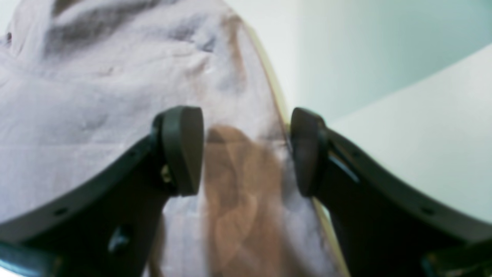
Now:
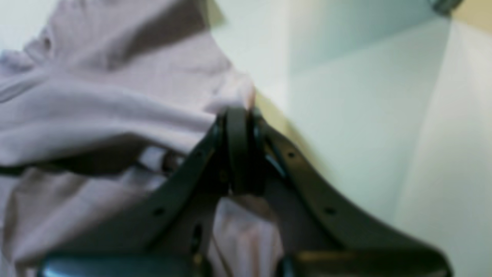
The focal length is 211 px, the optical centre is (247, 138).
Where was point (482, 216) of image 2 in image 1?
out of view
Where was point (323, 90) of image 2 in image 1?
[380, 144]
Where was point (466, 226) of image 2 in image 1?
out of view
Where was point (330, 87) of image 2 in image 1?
[396, 138]
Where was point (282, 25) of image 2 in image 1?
[305, 15]
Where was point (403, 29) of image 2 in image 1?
out of view
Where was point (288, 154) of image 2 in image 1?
on the gripper
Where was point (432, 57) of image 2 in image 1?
out of view
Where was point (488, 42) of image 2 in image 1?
out of view
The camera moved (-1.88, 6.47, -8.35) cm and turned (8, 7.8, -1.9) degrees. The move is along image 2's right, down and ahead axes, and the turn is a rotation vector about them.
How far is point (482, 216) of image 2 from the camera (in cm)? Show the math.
In image 1: out of view, so can't triangulate
Depth by eye ≈ 15.9 cm
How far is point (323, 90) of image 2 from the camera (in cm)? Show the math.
In image 1: (380, 144)
Lens distortion: small
Corrected for the turn = (380, 144) rotated by (-8, -7.8, 1.9) degrees = (344, 176)
Parallax in y = 176 - 90 = 86 px
Pixels from centre = 176 - 138 = 38 px
Depth = (focal length · move down - pixels from centre · move ahead) / parallax = (211 · 6.47 - 38 · (-8.35)) / 86 = (1365.17 - (-317.3)) / 86 = 1682.47 / 86 = 19.6 cm
